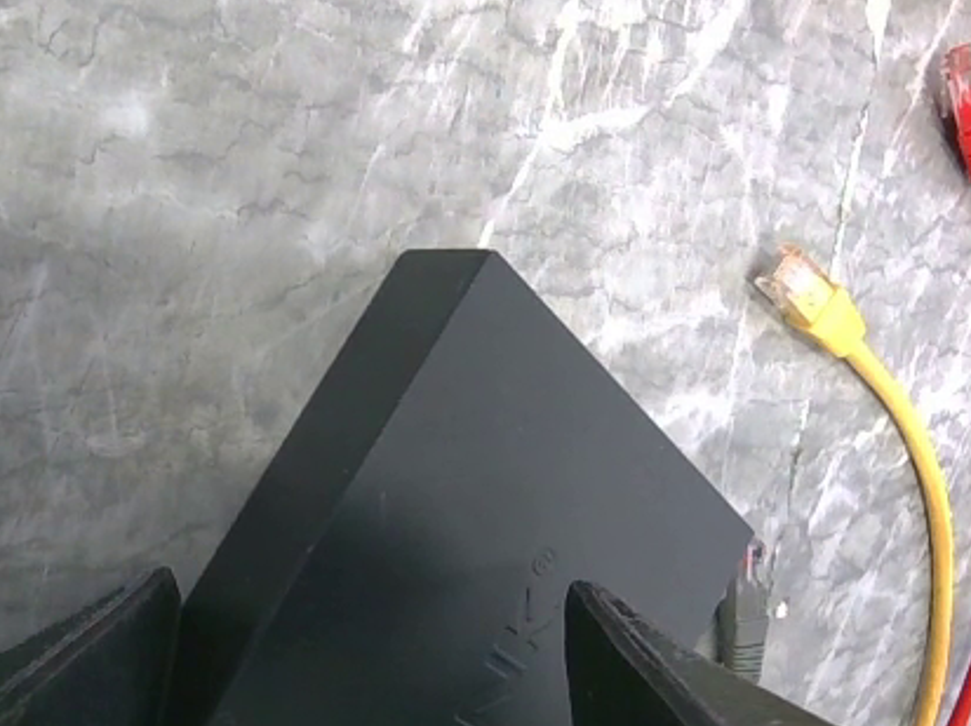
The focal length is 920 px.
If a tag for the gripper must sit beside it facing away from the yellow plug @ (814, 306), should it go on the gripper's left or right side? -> left
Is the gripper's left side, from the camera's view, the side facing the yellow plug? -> no
